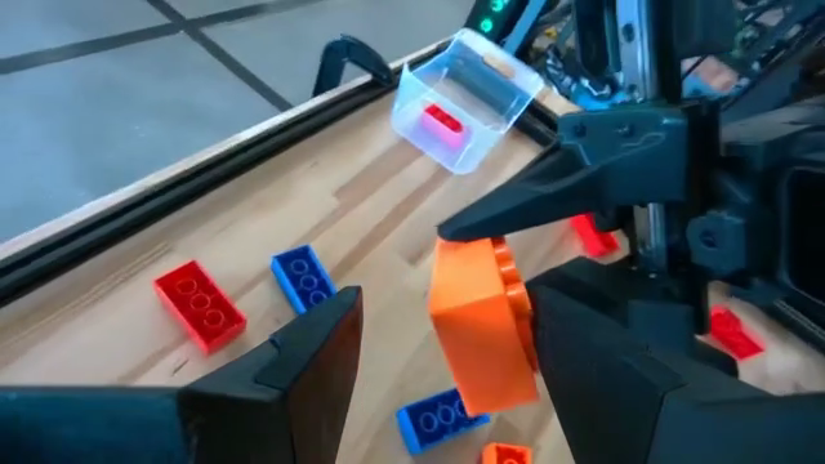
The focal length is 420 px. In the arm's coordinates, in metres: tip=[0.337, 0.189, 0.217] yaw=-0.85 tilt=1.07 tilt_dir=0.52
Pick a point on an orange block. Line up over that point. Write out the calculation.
Orange block: at (480, 302)
Going straight down, the gripper lands at: (453, 308)
Offset right in the picture ≈ 0.005 m
Offset up in the picture ≈ 0.000 m
Picture right, in the arm's axes = (cos(yaw), sin(yaw)) = (cos(-0.85), sin(-0.85)) = (0.660, -0.751)
Picture up, in the arm's axes = (-sin(yaw), cos(yaw)) = (0.751, 0.660)
Move = offset right * picture right + offset up * picture up = 0.005 * (0.660, -0.751) + 0.000 * (0.751, 0.660) = (0.003, -0.004) m
Goal = tip + move = (0.337, 0.189) + (0.003, -0.004) = (0.340, 0.185) m
Distance to move = sqrt(0.003^2 + (-0.004)^2) = 0.005 m
Lined up before moving (within 0.02 m)? 0.005 < 0.02, so yes
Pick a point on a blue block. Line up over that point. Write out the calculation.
Blue block: at (433, 419)
Going straight down, the gripper lands at: (453, 308)
Offset right in the picture ≈ 0.081 m (measured parallel to the ground, though from here the point appears left of the landing spot)
Offset up in the picture ≈ 0.036 m (measured parallel to the ground, though from here the point appears below the landing spot)
Picture right, in the arm's axes = (cos(yaw), sin(yaw)) = (cos(-0.85), sin(-0.85)) = (0.660, -0.751)
Picture up, in the arm's axes = (-sin(yaw), cos(yaw)) = (0.751, 0.660)
Move = offset right * picture right + offset up * picture up = 0.081 * (0.660, -0.751) + 0.036 * (0.751, 0.660) = (0.080, -0.037) m
Goal = tip + move = (0.337, 0.189) + (0.080, -0.037) = (0.417, 0.152) m
Distance to move = sqrt(0.080^2 + (-0.037)^2) = 0.088 m
Lined up before moving (within 0.02 m)? 0.088 >= 0.02, so no
